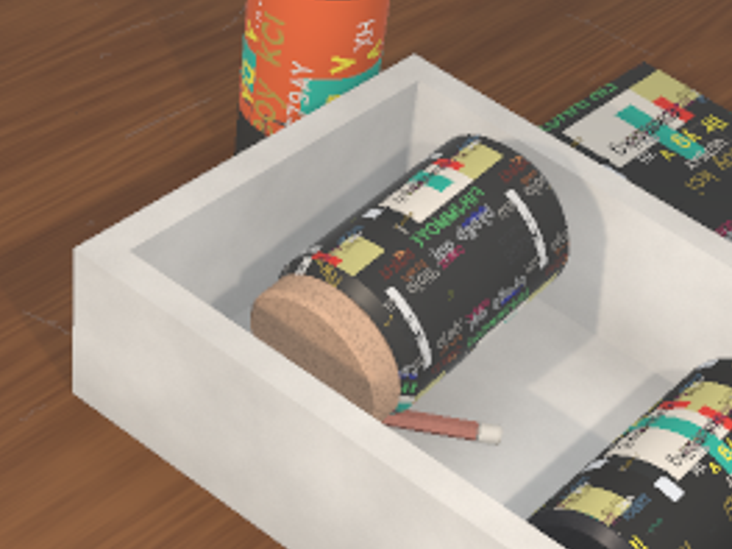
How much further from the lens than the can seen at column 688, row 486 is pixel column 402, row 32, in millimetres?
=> My estimate is 320 mm.
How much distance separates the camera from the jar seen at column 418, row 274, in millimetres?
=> Approximately 694 mm.
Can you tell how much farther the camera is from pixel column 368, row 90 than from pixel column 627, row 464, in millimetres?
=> Around 139 mm, I think.
